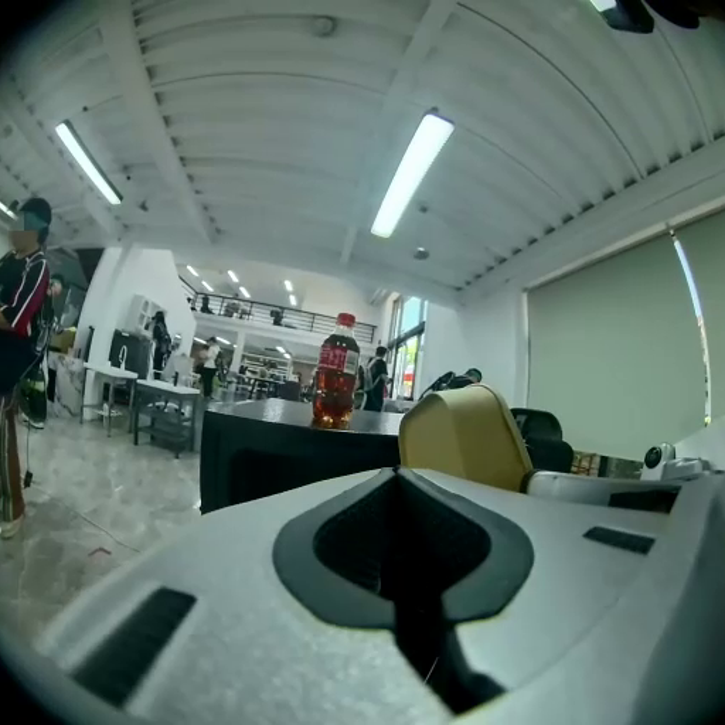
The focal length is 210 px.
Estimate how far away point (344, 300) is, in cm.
452.0
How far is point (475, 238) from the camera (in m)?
2.108
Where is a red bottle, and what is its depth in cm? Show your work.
Position in the image: (339, 361)
Endpoints: (318, 368), (356, 372)
Size in the image = √((356 - 318)² + (372 - 368)²) = 38 px
True size ≈ 5.3 cm
Depth = focal length × true size / size in the image = 210 × 5.3 / 38 = 29.3 cm
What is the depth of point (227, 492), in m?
0.178
